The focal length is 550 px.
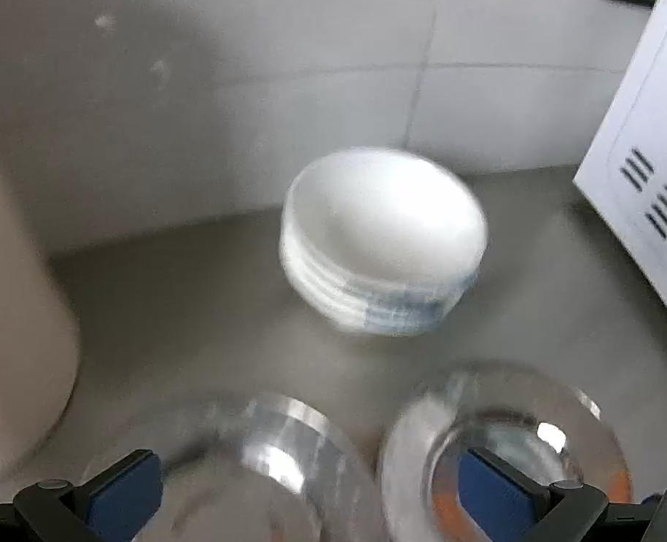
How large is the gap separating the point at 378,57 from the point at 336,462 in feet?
0.777

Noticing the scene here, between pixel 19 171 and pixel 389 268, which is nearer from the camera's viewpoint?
pixel 19 171

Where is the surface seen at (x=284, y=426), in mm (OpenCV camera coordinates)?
(-25, 80, 269)

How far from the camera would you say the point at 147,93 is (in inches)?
10.95

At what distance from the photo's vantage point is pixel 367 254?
0.332 metres

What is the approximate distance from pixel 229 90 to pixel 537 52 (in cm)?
22.1

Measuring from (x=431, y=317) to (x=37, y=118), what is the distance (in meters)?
0.240

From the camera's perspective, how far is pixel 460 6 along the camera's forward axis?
11.91 inches

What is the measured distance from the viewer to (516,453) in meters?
0.285

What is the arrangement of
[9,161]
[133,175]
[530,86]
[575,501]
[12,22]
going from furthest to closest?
[530,86]
[133,175]
[9,161]
[12,22]
[575,501]

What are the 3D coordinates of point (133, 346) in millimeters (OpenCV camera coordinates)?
(-118, 43, 300)

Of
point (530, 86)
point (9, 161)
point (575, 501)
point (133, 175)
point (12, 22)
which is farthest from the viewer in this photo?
point (530, 86)

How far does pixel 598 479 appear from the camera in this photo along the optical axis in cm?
27.0

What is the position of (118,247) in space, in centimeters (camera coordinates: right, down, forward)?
(-14.5, -1.8, 34.5)

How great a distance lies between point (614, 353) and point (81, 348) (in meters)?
0.352

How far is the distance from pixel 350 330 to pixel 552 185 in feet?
0.817

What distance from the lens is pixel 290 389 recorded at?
29.6 cm

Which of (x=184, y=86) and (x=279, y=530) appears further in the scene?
(x=184, y=86)

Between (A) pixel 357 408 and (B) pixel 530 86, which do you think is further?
(B) pixel 530 86

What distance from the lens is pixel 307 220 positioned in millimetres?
300

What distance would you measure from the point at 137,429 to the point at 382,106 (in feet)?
0.821

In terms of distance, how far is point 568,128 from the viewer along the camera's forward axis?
430mm

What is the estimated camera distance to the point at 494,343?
1.098 ft
